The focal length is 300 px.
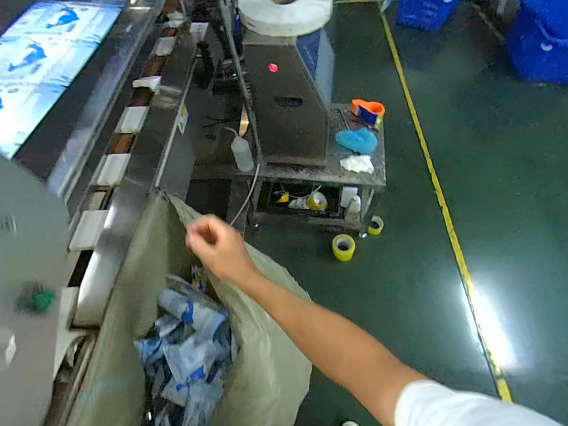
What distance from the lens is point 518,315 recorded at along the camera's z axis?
1490 mm

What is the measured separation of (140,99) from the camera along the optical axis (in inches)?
38.64

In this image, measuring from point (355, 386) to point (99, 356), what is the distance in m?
0.46

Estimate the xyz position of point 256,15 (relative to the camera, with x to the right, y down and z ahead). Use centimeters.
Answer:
(-8.3, -59.2, 87.5)

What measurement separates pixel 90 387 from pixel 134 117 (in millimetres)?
734

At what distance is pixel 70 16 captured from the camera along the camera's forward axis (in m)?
0.65

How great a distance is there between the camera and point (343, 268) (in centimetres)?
172.2

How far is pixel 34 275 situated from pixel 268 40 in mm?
843

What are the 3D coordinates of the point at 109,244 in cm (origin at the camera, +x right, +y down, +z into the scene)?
(-42.2, 7.6, 72.8)

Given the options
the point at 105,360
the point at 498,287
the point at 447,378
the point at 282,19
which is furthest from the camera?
the point at 498,287

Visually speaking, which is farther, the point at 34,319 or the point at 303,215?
the point at 303,215

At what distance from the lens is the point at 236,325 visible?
0.72m

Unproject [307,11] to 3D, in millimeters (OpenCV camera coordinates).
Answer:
(71, -597, 861)

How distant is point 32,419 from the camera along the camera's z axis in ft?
0.82

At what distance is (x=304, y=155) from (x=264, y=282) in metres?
0.82

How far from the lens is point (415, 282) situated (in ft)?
5.06

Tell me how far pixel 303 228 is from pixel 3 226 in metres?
1.54

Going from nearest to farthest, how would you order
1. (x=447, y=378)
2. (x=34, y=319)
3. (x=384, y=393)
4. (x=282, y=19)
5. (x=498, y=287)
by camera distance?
1. (x=34, y=319)
2. (x=384, y=393)
3. (x=282, y=19)
4. (x=447, y=378)
5. (x=498, y=287)

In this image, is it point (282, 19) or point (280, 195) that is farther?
point (280, 195)

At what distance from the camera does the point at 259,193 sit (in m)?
1.68

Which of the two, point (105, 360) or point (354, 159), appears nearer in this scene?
point (105, 360)

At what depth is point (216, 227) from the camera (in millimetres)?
533

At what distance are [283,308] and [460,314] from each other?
126.9 centimetres
